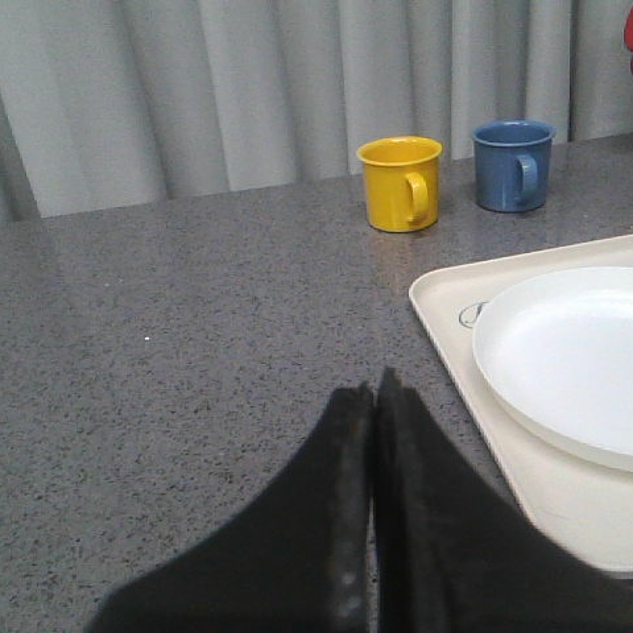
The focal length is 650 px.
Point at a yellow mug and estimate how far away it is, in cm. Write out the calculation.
Pixel: (398, 164)
Opposite edges: (364, 183), (437, 183)
Span in the image = 437 - 364 = 73 px
Physical span ≈ 6.7 cm
Depth = focal length · physical span / span in the image = 650 · 6.7 / 73 = 59.7 cm
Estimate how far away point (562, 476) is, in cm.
32.3
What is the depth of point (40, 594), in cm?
28.7
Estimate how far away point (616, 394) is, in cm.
37.2
